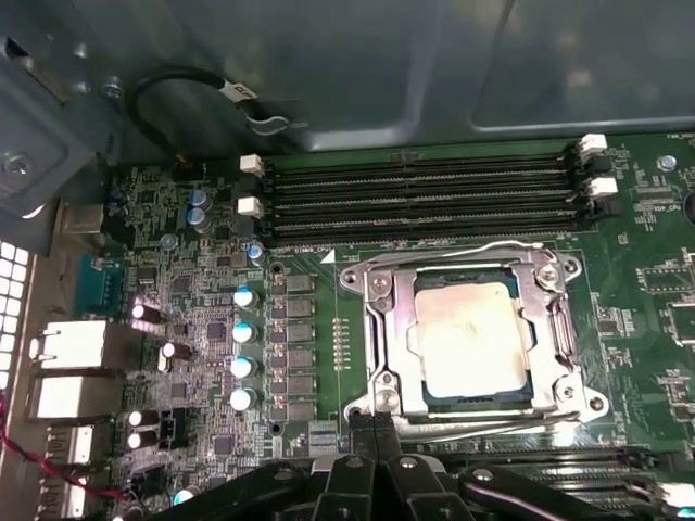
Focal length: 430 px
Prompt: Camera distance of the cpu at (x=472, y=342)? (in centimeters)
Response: 16.8 cm

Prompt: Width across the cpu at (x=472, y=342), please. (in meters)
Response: 0.048 m

